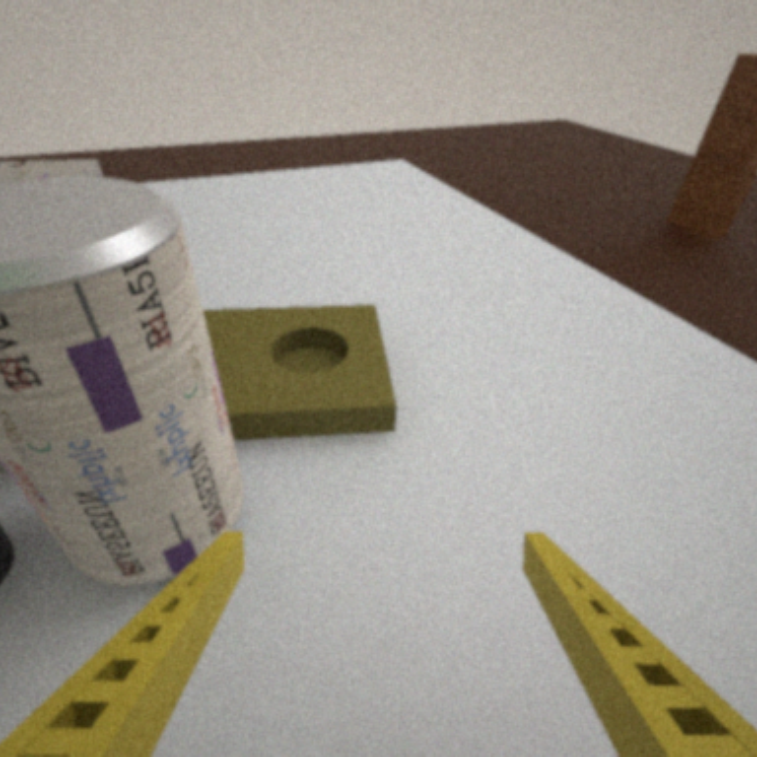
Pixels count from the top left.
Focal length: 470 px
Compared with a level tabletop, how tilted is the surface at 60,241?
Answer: 0 deg
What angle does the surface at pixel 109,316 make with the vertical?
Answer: 0 deg
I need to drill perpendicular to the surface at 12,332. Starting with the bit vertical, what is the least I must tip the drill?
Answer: 90 deg
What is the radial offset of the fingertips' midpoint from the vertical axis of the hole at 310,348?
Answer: 15.0 centimetres
